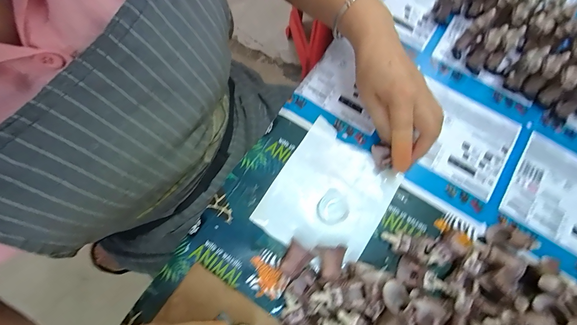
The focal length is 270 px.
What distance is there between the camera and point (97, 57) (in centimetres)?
16.8

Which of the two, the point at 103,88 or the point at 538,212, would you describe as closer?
the point at 103,88

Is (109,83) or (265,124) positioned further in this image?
(265,124)

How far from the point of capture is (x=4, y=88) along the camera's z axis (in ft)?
0.496

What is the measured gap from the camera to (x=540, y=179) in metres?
0.318

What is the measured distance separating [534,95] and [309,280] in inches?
13.67

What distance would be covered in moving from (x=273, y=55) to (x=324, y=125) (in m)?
0.963

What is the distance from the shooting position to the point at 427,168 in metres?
0.320

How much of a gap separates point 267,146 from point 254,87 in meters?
0.170

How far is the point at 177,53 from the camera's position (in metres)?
0.201

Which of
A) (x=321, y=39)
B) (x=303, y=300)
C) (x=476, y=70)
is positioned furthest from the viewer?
(x=321, y=39)

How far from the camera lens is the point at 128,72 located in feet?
0.603

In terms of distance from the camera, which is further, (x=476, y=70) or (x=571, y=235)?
(x=476, y=70)

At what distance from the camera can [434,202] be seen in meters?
0.309

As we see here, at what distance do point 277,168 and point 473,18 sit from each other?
0.334 metres

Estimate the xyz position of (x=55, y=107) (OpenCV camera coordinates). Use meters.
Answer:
(-0.139, -0.033, 0.163)

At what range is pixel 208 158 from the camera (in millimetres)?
313

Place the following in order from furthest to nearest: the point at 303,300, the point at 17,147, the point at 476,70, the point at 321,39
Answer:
the point at 321,39 → the point at 476,70 → the point at 303,300 → the point at 17,147

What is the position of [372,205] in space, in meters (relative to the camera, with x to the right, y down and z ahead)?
(0.093, 0.048, 0.305)

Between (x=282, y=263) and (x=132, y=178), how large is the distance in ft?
0.528

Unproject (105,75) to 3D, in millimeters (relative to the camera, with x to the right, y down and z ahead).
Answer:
(-117, -56, 176)

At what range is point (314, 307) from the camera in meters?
0.266

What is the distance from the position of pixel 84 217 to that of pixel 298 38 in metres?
1.033
